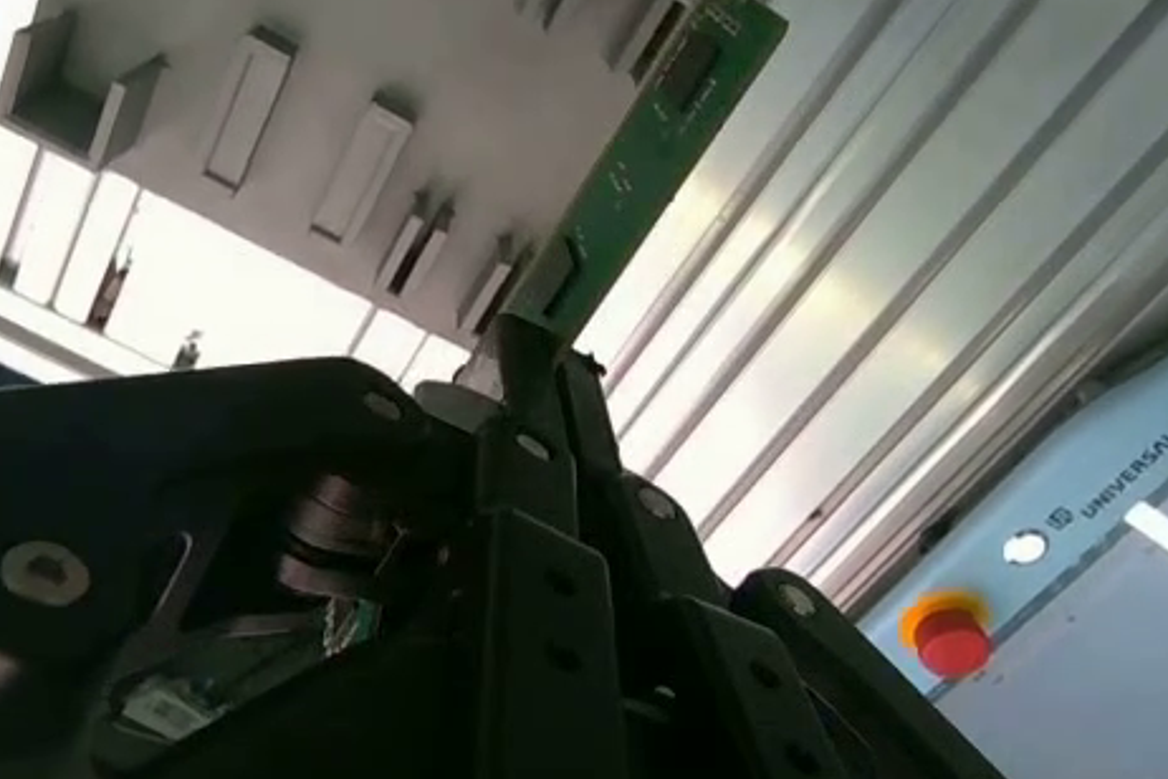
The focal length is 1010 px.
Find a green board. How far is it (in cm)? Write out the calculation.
Location: (729, 39)
Endpoints: (541, 319), (753, 1)
Size in the image = √((753 - 541)² + (319 - 1)²) = 382 px
Actual size ≈ 6.1 cm
Depth = focal length × actual size / size in the image = 1010 × 6.1 / 382 = 16.1 cm
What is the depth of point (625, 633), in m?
0.113
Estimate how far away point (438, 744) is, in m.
0.079
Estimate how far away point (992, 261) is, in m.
0.386
